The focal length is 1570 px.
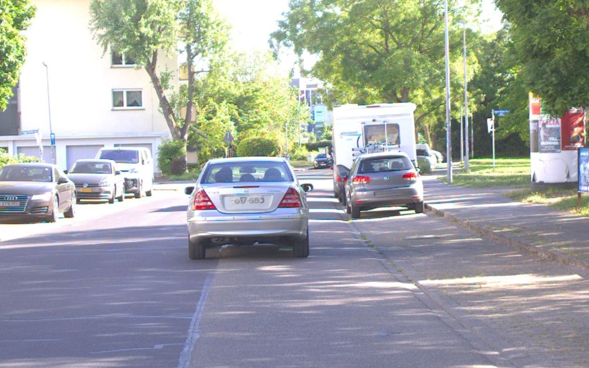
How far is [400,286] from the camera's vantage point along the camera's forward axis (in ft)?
58.4

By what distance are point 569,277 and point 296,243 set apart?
4611mm

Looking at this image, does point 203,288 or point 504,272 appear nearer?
point 203,288

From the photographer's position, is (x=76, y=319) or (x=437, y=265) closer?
(x=76, y=319)

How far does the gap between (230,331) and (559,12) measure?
1152 cm

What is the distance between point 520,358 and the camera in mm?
11723

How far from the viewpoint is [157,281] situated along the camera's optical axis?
18868 mm

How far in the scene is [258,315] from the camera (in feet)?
49.1

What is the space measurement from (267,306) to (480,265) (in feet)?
18.1

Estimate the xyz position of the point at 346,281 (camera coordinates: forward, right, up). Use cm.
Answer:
(1851, 61, -114)

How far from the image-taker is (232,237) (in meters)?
20.7

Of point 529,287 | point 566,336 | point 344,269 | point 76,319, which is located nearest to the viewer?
point 566,336

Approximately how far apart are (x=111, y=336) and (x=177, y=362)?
1686mm

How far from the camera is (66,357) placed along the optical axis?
1187 cm

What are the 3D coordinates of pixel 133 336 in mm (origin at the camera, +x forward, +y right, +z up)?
(13342, -1370, -1287)

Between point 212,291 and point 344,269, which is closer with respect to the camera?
point 212,291

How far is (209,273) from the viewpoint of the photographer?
20.2 meters

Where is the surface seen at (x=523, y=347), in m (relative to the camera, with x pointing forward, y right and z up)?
(12.41, 1.80, -1.28)

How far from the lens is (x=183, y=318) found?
14.7 meters

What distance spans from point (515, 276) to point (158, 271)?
4.74 metres

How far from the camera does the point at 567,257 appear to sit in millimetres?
20306

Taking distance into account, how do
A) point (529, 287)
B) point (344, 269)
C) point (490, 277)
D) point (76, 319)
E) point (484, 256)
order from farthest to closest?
point (484, 256)
point (344, 269)
point (490, 277)
point (529, 287)
point (76, 319)

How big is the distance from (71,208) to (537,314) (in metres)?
24.6
